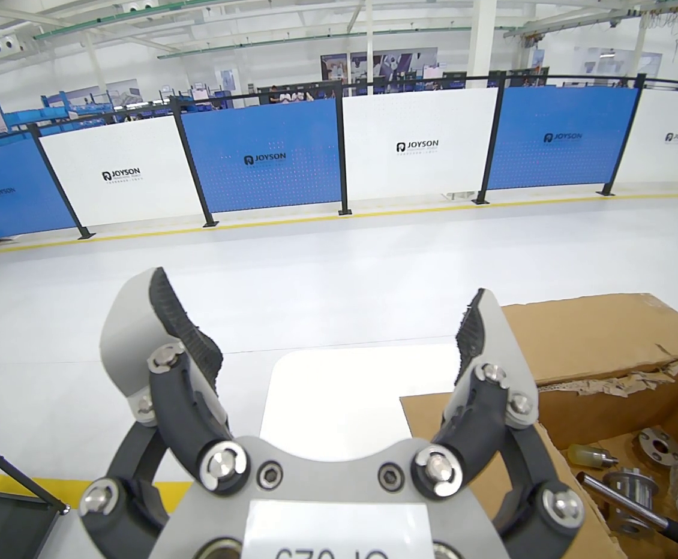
The camera is separated from the point at (x=212, y=191) by 9.1 feet.
In this image, the point at (x=506, y=159) is behind the point at (x=609, y=234) by roughly 1.4 feet.
The point at (x=448, y=35) lies at roughly 26.9 feet from the camera.
The nearer to the camera, of the point at (x=492, y=207) and the point at (x=209, y=242), is the point at (x=209, y=242).
From where the picture was taken, the point at (x=101, y=475) is about 3.2 feet away.
As the crow flies, the point at (x=609, y=234) to the point at (x=492, y=207) is 3.3 feet.
Taking depth into account, the point at (x=209, y=242) and the point at (x=448, y=35) are 32.7 feet apart.
